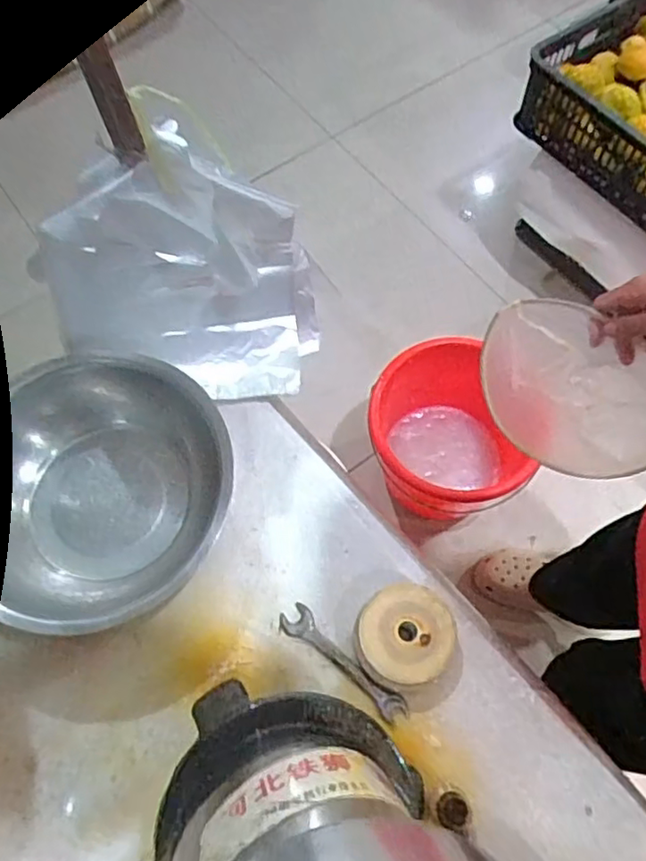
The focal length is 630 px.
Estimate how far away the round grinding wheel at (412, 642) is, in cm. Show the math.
Edges: (406, 583), (406, 688)
Physical size parallel to the image plane ≈ 11.1 cm
Size in pixels = 688 - 583 = 105 px
Depth = focal length · physical size / size in pixels = 630 · 11.1 / 105 = 66.6 cm
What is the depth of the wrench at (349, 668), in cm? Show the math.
Edges: (280, 613), (396, 720)
Physical size parallel to the image plane ≈ 16.7 cm
Size in pixels = √((396 - 280)² + (720 - 613)²) = 158 px
Depth = focal length · physical size / size in pixels = 630 · 16.7 / 158 = 66.6 cm
